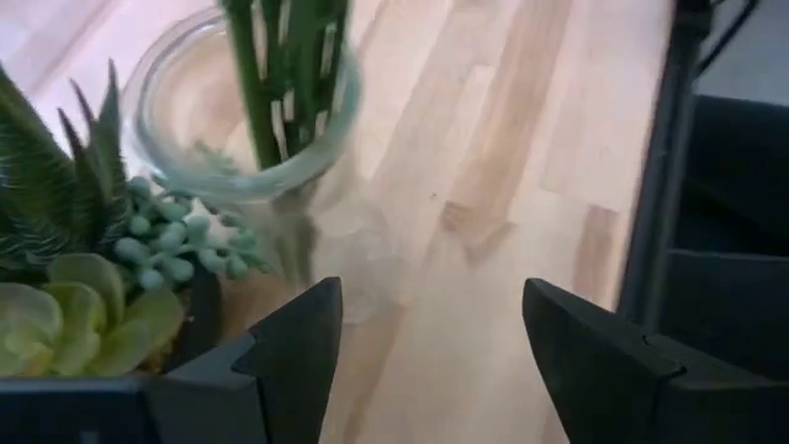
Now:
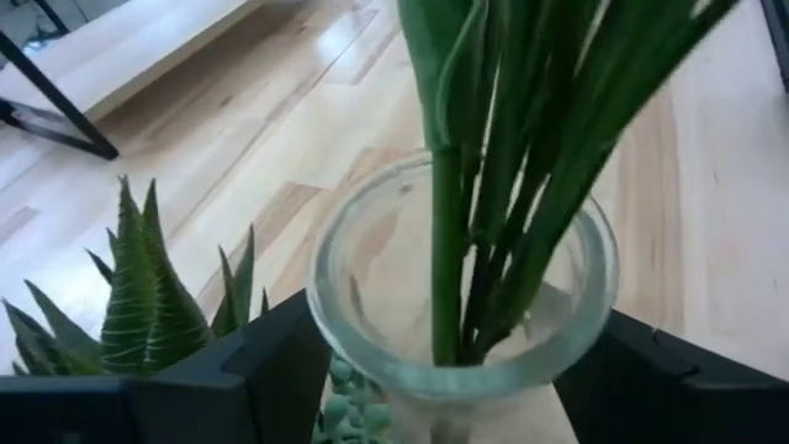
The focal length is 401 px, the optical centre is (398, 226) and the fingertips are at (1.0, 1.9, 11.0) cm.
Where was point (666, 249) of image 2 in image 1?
[525, 116]
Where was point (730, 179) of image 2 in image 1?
[601, 58]
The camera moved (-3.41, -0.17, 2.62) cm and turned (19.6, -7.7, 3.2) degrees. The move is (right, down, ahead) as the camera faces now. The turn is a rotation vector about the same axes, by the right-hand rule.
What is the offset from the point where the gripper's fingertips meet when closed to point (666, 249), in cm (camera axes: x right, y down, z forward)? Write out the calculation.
Same point in image 1: (525, 116)
Lens distortion: small
Corrected for the turn = (525, 116) rotated by (-19.6, 7.7, -3.2) degrees = (579, 246)
Disparity in x = 579 − 666 = -87 px
Pixels from centre = 579 − 398 = 181 px
Depth = (focal length × move right − pixels from centre × move ahead) ÷ disparity = (401 × (-3.41) − 181 × 2.62) ÷ (-87) = (-1367.41 − 474.22) ÷ (-87) = -1841.63 ÷ (-87) = 21.2 cm
Right of the camera ≈ 14.4 cm
Down from the camera ≈ 1.2 cm
Offset = (right, down, depth) − fingertips = (14.4, 1.2, 21.2) − (1.0, 1.9, 11.0) = (13.4, -0.7, 10.2) cm
Between the fingers? no
